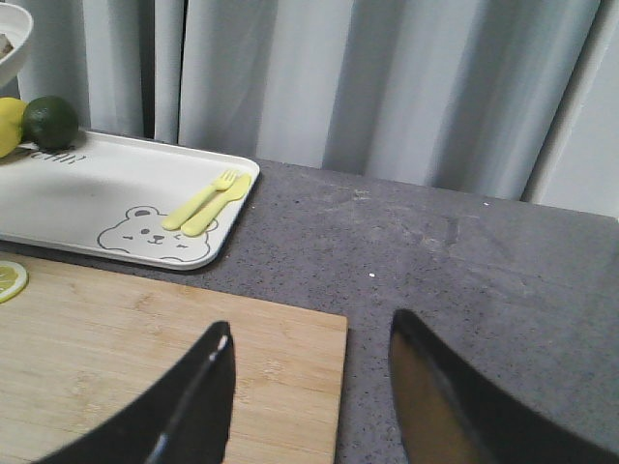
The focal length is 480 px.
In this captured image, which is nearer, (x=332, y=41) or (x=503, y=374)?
(x=503, y=374)

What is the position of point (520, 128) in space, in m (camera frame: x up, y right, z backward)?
(0.130, 0.300, -0.671)

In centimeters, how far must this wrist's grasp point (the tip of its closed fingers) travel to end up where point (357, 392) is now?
27.1

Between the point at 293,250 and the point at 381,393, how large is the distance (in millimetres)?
196

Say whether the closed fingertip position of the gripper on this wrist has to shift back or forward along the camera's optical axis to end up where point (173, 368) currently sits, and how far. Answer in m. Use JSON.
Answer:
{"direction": "back", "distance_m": 0.027}

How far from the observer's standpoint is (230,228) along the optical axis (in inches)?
21.29

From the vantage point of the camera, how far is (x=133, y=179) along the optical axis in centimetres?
60.6

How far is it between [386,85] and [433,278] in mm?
311

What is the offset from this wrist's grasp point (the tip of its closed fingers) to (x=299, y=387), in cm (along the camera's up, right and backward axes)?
(-8.8, -0.8, -22.7)

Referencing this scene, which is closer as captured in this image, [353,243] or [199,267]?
[199,267]

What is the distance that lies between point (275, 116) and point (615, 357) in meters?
0.53

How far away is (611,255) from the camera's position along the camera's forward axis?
59.8cm

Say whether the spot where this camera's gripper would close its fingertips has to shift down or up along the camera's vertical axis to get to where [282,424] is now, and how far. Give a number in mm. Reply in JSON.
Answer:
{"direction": "down", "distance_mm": 103}

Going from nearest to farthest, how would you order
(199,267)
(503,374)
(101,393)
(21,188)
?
(101,393), (503,374), (199,267), (21,188)

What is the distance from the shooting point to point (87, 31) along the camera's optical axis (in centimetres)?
67.9

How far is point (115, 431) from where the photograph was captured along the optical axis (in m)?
0.07

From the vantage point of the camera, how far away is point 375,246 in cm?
55.2

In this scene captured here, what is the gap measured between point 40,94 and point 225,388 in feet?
2.55

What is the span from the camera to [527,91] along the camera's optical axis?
65.2cm

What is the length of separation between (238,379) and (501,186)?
0.68 meters

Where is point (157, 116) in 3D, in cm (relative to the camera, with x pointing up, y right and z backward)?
(15.7, -22.5, -72.0)

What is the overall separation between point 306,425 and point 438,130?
49.1 centimetres

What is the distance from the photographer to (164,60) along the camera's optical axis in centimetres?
67.1

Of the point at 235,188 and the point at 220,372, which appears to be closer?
the point at 220,372

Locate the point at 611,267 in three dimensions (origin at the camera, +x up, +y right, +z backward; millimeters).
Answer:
(-56, 366, -576)

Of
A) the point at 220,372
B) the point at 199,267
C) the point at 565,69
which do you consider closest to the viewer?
the point at 220,372

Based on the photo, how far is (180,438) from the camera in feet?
0.23
